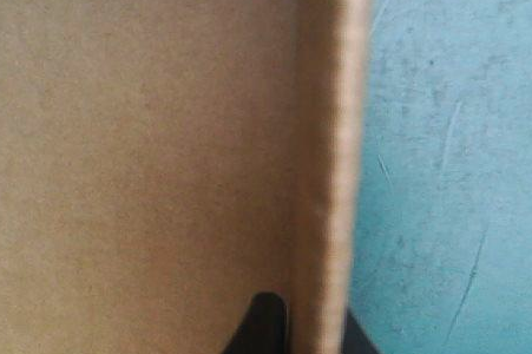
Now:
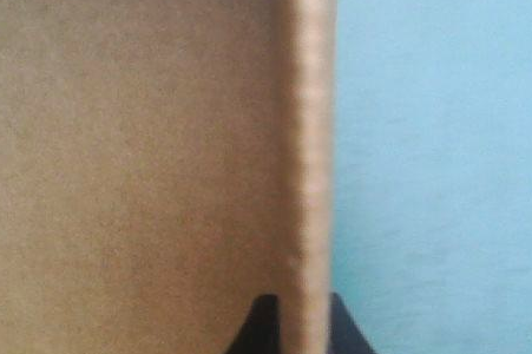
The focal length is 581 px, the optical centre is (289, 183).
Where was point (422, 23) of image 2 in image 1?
out of view
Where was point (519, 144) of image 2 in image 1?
out of view
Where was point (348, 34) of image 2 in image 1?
out of view
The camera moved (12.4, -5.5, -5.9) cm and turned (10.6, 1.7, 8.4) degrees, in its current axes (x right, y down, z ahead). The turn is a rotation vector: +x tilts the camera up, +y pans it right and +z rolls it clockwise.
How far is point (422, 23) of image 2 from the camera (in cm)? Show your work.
Same point in image 1: out of view, so can't triangulate
Depth by eye ≈ 28.6 cm
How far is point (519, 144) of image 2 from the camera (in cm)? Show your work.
Same point in image 1: out of view, so can't triangulate
Depth by eye ≈ 28.3 cm
